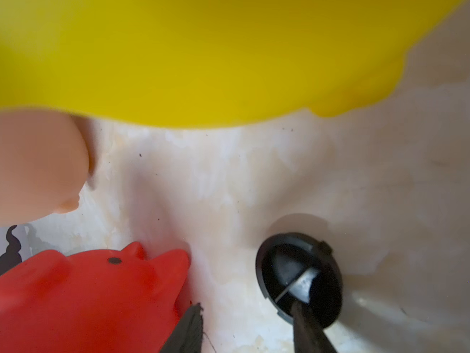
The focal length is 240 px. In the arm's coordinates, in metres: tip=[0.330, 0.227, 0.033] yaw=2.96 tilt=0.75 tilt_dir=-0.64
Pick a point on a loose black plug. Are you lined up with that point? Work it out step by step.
Loose black plug: at (298, 279)
Going straight down, the gripper lands at: (271, 298)
Gap right in the picture ≈ 0.012 m
Gap up in the picture ≈ 0.013 m
Picture right, in the arm's axes = (cos(yaw), sin(yaw)) = (cos(2.96), sin(2.96)) = (-0.984, 0.181)
Picture up, in the arm's axes = (-sin(yaw), cos(yaw)) = (-0.181, -0.984)
Move = gap right * picture right + gap up * picture up = 0.012 * (-0.984, 0.181) + 0.013 * (-0.181, -0.984) = (-0.014, -0.011) m
Target = tip + move = (0.330, 0.227) + (-0.014, -0.011) = (0.316, 0.216) m
Distance to move = sqrt((-0.014)^2 + (-0.011)^2) = 0.018 m
Lined up (within 0.02 m)? 0.018 < 0.02, so yes
